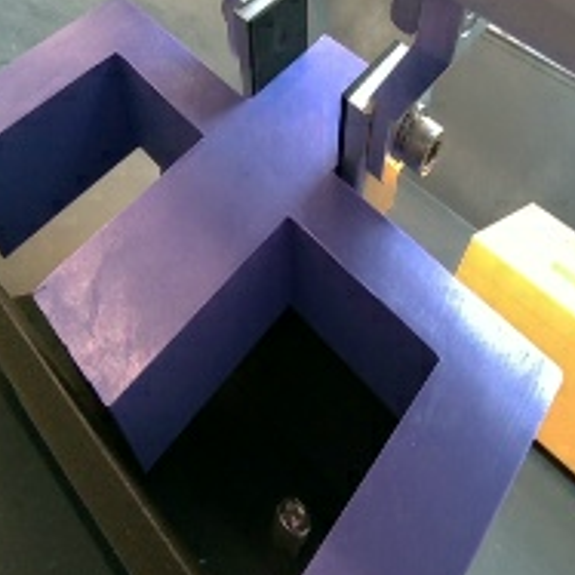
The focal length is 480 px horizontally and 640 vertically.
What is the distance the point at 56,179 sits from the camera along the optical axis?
15.2cm

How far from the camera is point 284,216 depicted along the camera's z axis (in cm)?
11.6

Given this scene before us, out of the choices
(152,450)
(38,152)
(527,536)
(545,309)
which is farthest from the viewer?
(545,309)

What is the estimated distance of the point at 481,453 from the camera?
91mm

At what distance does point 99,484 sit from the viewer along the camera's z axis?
3.23 inches

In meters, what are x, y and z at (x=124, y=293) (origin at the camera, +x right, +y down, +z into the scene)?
(-0.036, 0.001, 0.106)

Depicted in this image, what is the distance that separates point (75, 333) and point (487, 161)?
49.4 centimetres

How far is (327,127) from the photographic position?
130 mm

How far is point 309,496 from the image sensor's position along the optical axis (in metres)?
0.144

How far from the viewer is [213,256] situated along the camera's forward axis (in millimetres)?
110

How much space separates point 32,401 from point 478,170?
0.506 meters

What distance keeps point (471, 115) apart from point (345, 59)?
419mm

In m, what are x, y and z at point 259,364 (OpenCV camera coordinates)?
(-0.009, 0.019, 0.160)

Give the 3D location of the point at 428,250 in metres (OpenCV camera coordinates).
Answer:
(0.116, -0.023, 0.392)

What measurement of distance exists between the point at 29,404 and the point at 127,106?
3.72 inches

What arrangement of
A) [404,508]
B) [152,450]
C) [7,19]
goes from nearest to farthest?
[404,508]
[152,450]
[7,19]

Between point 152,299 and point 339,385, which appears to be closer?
point 152,299

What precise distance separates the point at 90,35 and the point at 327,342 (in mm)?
103

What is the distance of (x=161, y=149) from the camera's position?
15.5cm

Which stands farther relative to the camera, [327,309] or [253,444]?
[253,444]

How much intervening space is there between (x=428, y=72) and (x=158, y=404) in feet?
0.275

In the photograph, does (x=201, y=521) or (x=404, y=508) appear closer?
(x=404, y=508)

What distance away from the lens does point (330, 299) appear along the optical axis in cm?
12.0
